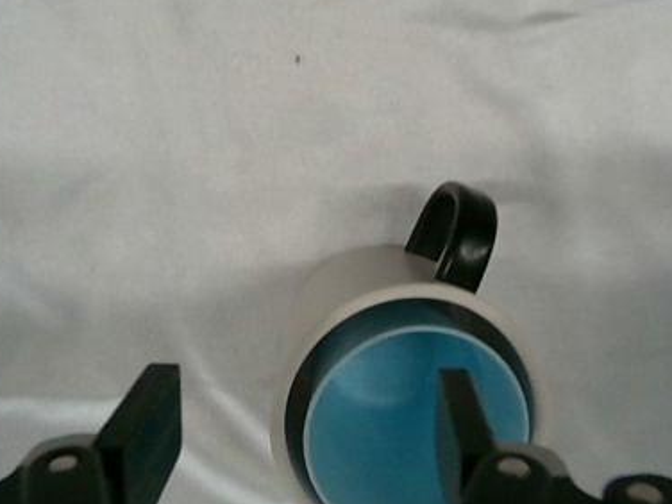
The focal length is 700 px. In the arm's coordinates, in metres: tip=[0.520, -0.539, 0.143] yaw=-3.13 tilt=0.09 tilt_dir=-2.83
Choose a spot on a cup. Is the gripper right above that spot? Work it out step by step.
Cup: at (386, 317)
Where the gripper would land: (303, 363)
Error right in the image ≈ 0.026 m
Error up in the image ≈ 0.010 m
Image right, in the arm's axes = (cos(yaw), sin(yaw)) = (cos(-3.13), sin(-3.13)) = (-1.000, -0.012)
Image up, in the arm's axes = (-sin(yaw), cos(yaw)) = (0.012, -1.000)
Move = error right × image right + error up × image up = 0.026 × (-1.000, -0.012) + 0.010 × (0.012, -1.000) = (-0.026, -0.010) m
Target = tip + move = (0.520, -0.539) + (-0.026, -0.010) = (0.494, -0.549) m
Length of the move = √((-0.026)² + (-0.010)²) = 0.028 m
Lined up (within 0.02 m)? 0.028 ≥ 0.02, so no
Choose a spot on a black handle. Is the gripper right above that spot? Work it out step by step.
Black handle: at (454, 233)
Where the gripper would land: (303, 363)
Error right in the image ≈ 0.054 m
Error up in the image ≈ 0.029 m
Image right, in the arm's axes = (cos(yaw), sin(yaw)) = (cos(-3.13), sin(-3.13)) = (-1.000, -0.012)
Image up, in the arm's axes = (-sin(yaw), cos(yaw)) = (0.012, -1.000)
Move = error right × image right + error up × image up = 0.054 × (-1.000, -0.012) + 0.029 × (0.012, -1.000) = (-0.054, -0.030) m
Target = tip + move = (0.520, -0.539) + (-0.054, -0.030) = (0.466, -0.569) m
Length of the move = √((-0.054)² + (-0.030)²) = 0.062 m
Lined up (within 0.02 m)? 0.062 ≥ 0.02, so no
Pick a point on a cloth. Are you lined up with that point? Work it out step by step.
Cloth: at (152, 4)
Where the gripper would land: (303, 363)
Error right in the image ≈ -0.058 m
Error up in the image ≈ 0.120 m
Image right, in the arm's axes = (cos(yaw), sin(yaw)) = (cos(-3.13), sin(-3.13)) = (-1.000, -0.012)
Image up, in the arm's axes = (-sin(yaw), cos(yaw)) = (0.012, -1.000)
Move = error right × image right + error up × image up = -0.058 × (-1.000, -0.012) + 0.120 × (0.012, -1.000) = (0.059, -0.119) m
Target = tip + move = (0.520, -0.539) + (0.059, -0.119) = (0.579, -0.658) m
Length of the move = √(0.059² + (-0.119)²) = 0.133 m
Lined up (within 0.02 m)? 0.133 ≥ 0.02, so no
